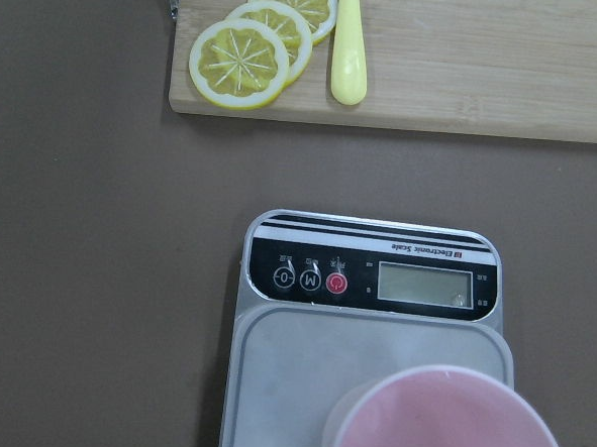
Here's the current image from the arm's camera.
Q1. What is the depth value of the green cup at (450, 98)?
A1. I can't find the green cup in this picture.

